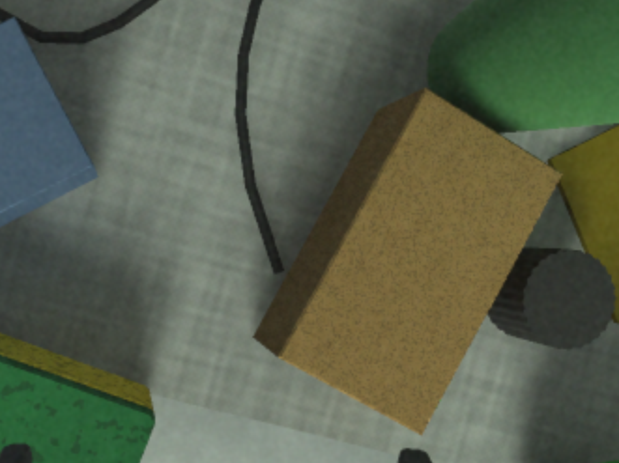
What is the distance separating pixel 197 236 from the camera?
250mm

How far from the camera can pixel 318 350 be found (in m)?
0.22

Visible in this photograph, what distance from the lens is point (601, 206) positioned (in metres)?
0.29

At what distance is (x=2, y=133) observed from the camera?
0.19 metres

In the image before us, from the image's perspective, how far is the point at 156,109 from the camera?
0.806ft

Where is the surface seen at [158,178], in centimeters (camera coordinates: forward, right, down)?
(24.6, -5.6, -2.0)

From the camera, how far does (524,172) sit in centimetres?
23.8

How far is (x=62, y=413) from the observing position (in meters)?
0.20

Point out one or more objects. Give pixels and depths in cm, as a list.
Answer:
- box (408, 256): 22.7 cm

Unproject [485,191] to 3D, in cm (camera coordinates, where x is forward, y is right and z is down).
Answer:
(23.4, 5.6, -1.3)

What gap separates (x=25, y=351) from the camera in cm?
21.6
